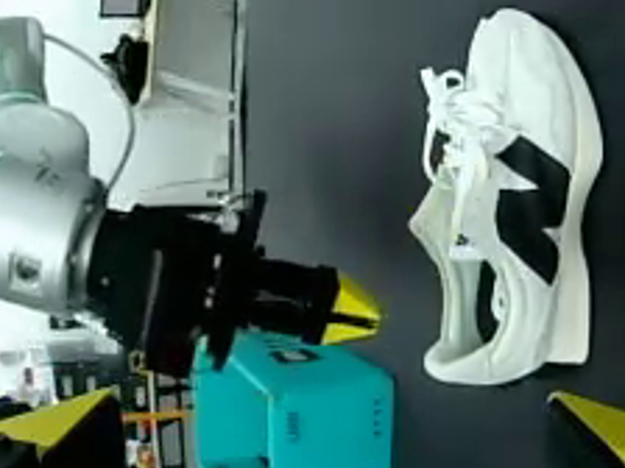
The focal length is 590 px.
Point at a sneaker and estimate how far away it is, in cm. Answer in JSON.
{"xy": [511, 154], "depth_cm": 41.2}
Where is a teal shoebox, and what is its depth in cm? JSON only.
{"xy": [294, 416], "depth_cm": 60.7}
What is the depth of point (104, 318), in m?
0.354
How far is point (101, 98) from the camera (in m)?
3.162
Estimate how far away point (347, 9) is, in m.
0.789
